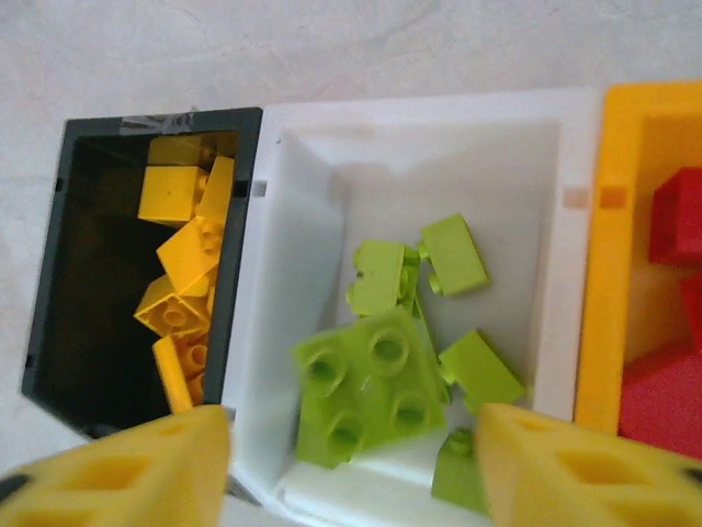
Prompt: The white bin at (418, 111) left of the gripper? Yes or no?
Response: No

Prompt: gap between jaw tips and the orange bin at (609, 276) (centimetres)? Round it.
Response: 9 centimetres

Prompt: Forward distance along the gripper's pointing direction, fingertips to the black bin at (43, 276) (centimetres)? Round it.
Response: 12 centimetres

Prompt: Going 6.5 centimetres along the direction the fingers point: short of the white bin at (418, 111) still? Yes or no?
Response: Yes

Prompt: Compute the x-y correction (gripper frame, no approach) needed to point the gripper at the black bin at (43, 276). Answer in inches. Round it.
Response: 6 inches to the left, 1 inch down

